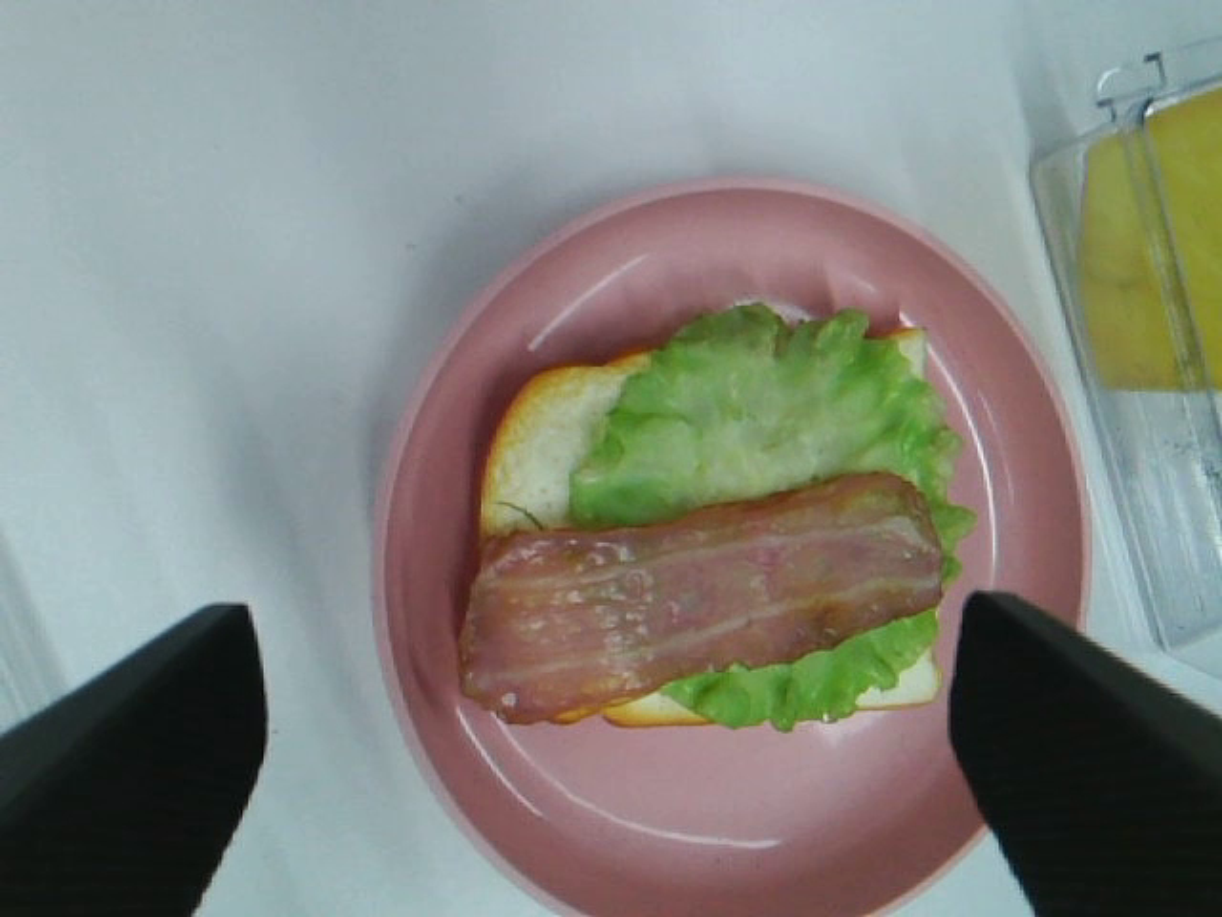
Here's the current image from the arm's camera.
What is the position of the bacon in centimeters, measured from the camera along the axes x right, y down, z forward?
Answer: (-0.6, 5.3, 24.3)
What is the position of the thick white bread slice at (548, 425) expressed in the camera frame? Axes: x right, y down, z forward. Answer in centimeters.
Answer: (-1.5, 0.2, 24.7)
